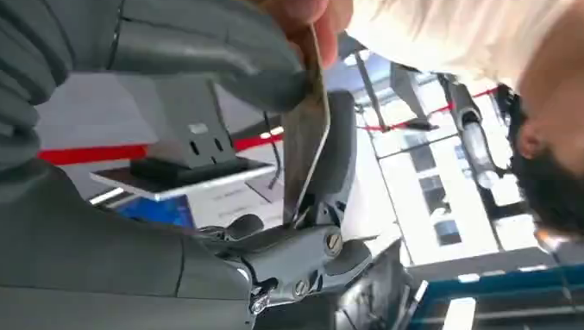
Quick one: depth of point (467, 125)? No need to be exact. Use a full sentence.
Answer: The camera sees point (467, 125) at a depth of 62 in.
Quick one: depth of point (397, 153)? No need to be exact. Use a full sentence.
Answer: The camera sees point (397, 153) at a depth of 200 in.
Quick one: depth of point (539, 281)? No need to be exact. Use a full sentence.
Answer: The camera sees point (539, 281) at a depth of 124 in.
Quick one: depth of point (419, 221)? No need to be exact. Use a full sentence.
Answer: The camera sees point (419, 221) at a depth of 194 in.
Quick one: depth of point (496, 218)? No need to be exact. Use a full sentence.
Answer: The camera sees point (496, 218) at a depth of 178 in.
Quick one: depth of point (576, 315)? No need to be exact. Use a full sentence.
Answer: The camera sees point (576, 315) at a depth of 115 in.
